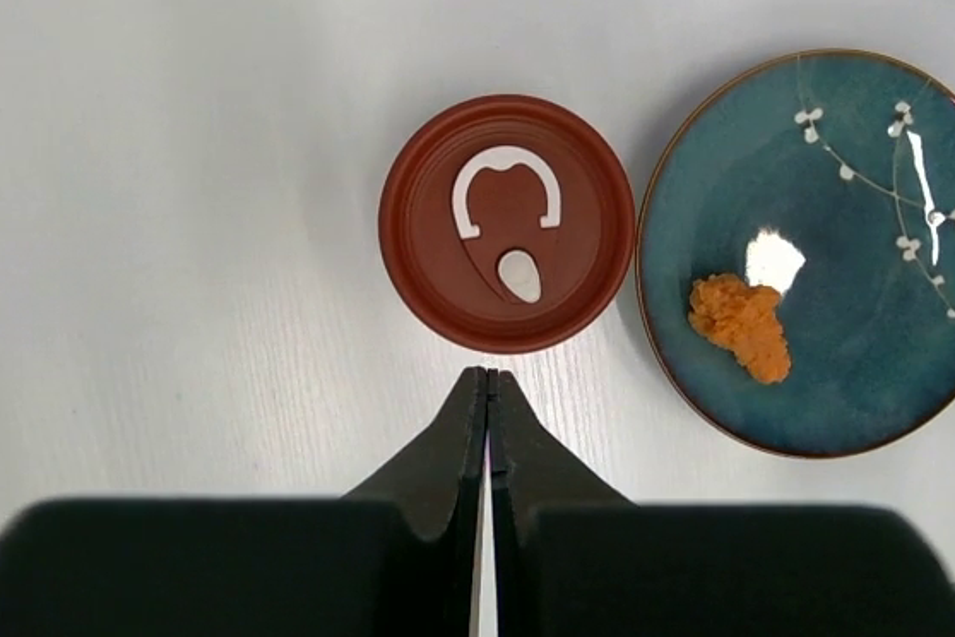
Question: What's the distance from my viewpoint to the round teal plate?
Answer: About 36.0 centimetres

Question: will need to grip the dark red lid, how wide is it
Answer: About 11.2 centimetres

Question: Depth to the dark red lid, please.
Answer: About 28.7 centimetres

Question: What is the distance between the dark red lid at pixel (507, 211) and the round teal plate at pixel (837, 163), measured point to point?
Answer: About 19.8 centimetres

